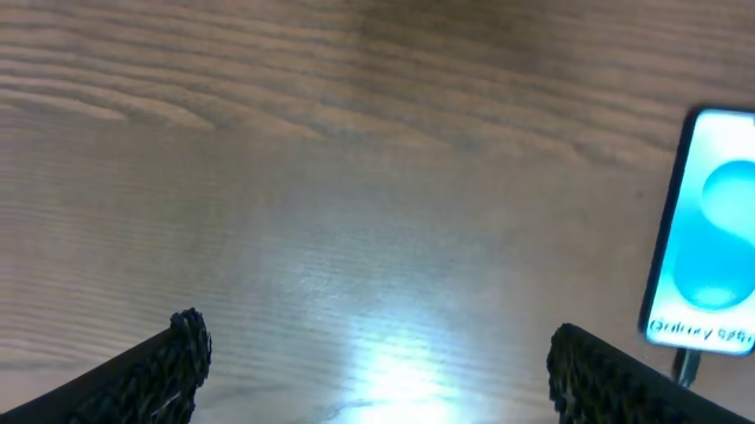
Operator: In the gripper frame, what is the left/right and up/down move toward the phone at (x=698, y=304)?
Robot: 8.5 in to the right / 3.8 in down
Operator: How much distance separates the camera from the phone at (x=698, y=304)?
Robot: 10.1 in
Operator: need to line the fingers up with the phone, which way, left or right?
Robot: right
